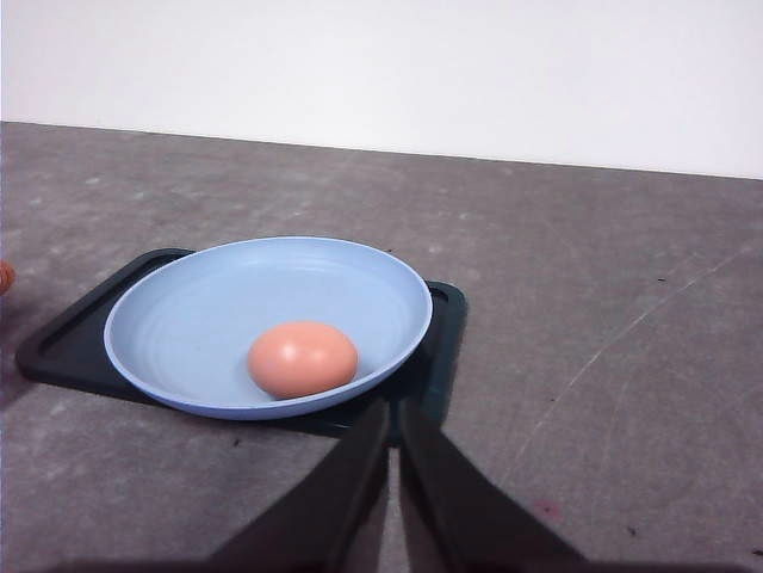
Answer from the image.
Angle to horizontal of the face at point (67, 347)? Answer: 1 degree
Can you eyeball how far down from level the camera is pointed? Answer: 31 degrees
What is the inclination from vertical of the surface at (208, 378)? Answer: 83 degrees
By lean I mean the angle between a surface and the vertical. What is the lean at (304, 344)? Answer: 74 degrees
